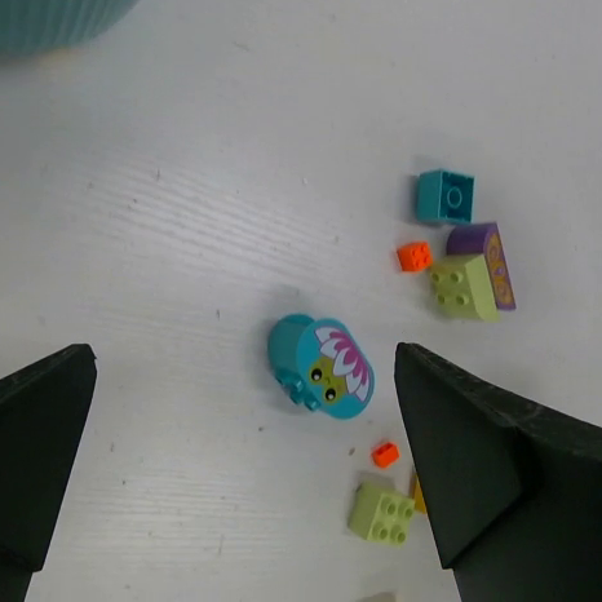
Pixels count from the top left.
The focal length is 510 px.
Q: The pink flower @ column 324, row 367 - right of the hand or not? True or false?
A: True.
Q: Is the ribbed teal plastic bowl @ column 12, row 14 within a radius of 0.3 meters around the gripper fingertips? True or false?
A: True.
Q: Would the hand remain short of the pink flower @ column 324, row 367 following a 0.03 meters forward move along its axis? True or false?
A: True.
